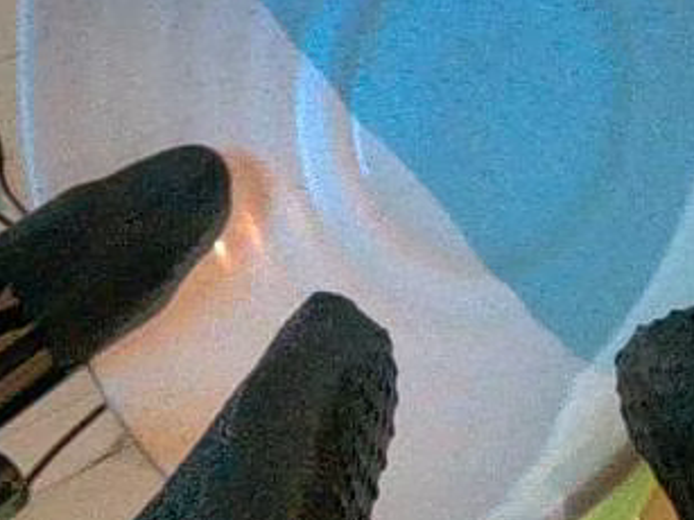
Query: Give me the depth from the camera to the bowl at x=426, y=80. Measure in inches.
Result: around 7.7 inches
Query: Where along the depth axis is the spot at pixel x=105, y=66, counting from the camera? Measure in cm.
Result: around 23.2 centimetres
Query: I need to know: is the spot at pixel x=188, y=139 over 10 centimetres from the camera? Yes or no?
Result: yes
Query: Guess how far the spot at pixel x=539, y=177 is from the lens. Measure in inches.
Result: around 6.8 inches
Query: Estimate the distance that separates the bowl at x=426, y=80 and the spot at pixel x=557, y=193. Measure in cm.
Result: around 4.4 centimetres
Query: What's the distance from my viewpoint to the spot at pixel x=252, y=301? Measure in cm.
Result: around 21.9 centimetres
